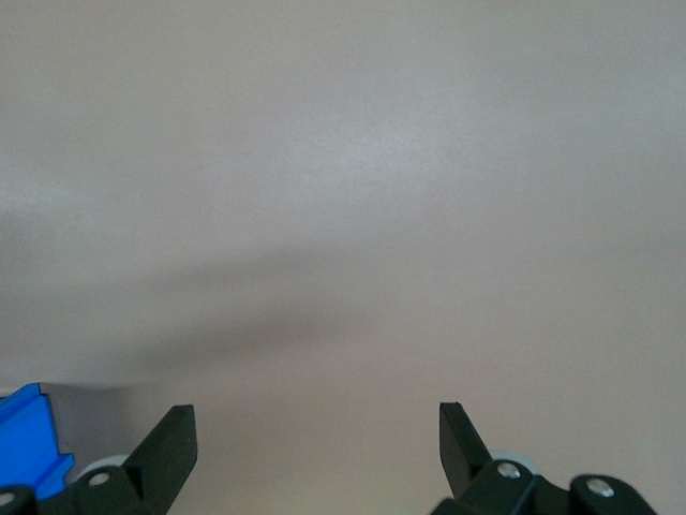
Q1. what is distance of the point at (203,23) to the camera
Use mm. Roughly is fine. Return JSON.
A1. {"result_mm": 552}

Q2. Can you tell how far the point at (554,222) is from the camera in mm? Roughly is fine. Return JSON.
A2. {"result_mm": 621}

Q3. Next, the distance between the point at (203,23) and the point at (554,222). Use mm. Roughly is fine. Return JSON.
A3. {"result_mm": 574}

